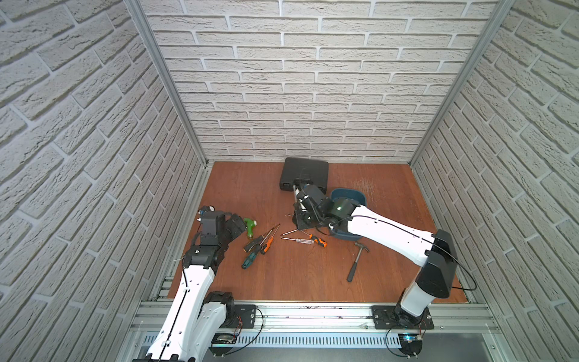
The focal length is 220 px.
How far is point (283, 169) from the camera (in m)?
1.14
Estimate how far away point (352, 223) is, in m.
0.53
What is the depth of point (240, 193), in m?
1.10
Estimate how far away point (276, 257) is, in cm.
89.1
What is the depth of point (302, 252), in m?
0.91
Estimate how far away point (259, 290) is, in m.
0.81
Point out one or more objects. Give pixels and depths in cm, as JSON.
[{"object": "clear handle screwdriver", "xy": [309, 242], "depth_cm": 92.3}, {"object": "claw hammer black handle", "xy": [350, 276], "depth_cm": 84.4}, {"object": "black plastic tool case", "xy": [293, 168], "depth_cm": 116.4}]
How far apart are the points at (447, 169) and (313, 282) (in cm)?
77.3
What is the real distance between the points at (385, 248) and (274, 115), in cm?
77.9
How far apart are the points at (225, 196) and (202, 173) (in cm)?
25.5
